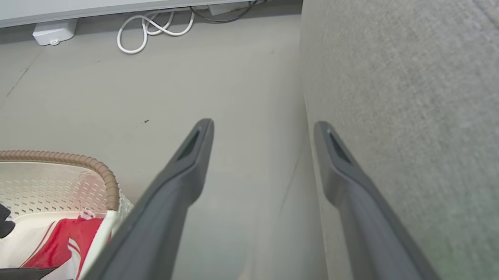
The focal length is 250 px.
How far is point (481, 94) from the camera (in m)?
0.084
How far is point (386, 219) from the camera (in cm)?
6.2
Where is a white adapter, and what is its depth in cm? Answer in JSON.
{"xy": [54, 30], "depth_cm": 64.0}
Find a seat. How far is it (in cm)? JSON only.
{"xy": [454, 85], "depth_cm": 9.2}
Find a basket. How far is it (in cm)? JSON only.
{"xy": [38, 157], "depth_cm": 27.5}
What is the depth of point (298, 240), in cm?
35.4
